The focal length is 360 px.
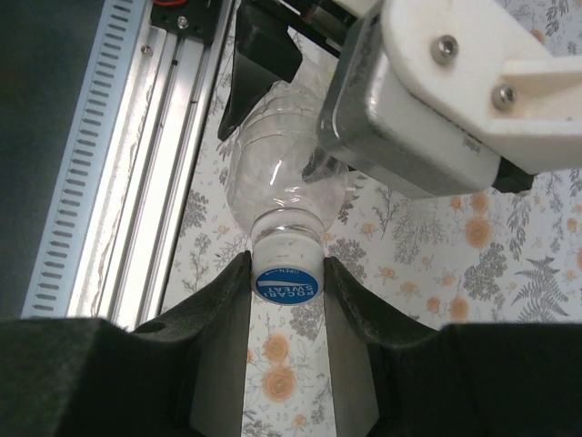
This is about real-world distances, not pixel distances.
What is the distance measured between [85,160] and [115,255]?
4.18 inches

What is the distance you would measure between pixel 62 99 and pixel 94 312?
22.8cm

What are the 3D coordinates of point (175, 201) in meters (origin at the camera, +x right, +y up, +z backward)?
(-0.130, 0.017, -0.398)

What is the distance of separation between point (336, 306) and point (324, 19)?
9.3 centimetres

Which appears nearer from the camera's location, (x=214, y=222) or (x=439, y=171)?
(x=439, y=171)

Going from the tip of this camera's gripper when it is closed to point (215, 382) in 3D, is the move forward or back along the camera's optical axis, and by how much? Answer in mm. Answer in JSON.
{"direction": "back", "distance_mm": 73}

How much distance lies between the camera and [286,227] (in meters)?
0.14

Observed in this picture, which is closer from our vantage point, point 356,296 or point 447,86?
point 447,86

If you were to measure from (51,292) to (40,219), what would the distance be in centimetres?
7.6

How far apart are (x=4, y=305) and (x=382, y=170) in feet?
1.39

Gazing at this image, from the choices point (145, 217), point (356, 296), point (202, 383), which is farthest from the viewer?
point (145, 217)

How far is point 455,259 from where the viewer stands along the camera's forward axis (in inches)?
18.72

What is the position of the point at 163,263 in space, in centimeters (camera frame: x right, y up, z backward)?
(-14.3, -5.1, -39.3)

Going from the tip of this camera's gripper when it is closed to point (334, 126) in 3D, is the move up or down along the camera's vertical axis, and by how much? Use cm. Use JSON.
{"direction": "up", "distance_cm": 4.0}

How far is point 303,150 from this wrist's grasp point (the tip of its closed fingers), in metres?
0.05

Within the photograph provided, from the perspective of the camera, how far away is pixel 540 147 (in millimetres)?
81

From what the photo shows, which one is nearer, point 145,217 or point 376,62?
point 376,62

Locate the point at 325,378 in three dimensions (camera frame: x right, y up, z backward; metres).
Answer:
(0.039, -0.194, -0.429)

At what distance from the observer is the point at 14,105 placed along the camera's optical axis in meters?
0.37

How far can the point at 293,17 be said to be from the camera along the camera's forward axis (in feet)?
0.51

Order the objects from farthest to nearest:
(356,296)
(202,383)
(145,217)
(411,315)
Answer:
1. (411,315)
2. (145,217)
3. (356,296)
4. (202,383)

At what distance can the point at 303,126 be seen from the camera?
0.527 ft

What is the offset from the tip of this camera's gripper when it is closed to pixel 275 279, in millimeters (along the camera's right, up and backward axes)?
(-5, -4, 15)

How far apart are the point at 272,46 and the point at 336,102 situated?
47 mm

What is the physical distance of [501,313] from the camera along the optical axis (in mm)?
489

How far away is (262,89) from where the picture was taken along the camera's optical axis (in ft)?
0.54

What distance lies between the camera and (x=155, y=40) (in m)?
0.40
